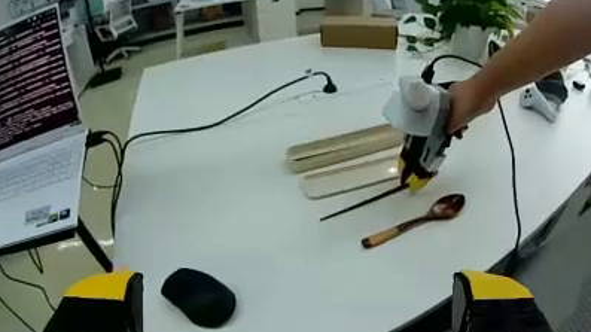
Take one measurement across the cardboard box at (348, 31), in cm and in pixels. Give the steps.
Real size: about 28.1 cm
Opposite edges: (320, 30), (396, 34)
Size in pixels = sqrt((396 - 320)^2 + (34 - 30)^2) = 76 px
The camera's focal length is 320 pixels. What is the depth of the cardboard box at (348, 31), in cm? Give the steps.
Depth = focal length * real size / size in pixels = 320 * 28.1 / 76 = 118.3 cm
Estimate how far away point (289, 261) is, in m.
0.403
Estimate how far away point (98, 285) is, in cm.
8.0
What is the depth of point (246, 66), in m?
1.049
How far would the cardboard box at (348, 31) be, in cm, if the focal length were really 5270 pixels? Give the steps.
Depth = focal length * real size / size in pixels = 5270 * 28.1 / 76 = 1948.5 cm
